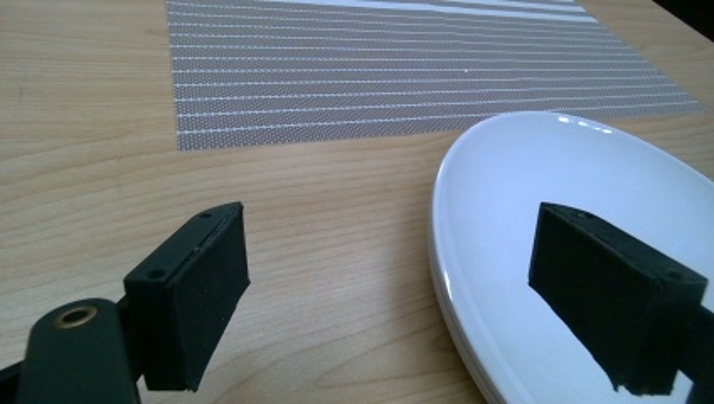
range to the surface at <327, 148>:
7.9 inches
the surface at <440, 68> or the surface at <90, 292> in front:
The surface at <90, 292>
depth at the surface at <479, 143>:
7.7 inches
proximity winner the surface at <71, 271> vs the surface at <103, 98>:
The surface at <71, 271>
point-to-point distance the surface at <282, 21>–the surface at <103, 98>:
5.4 inches
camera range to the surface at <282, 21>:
10.6 inches
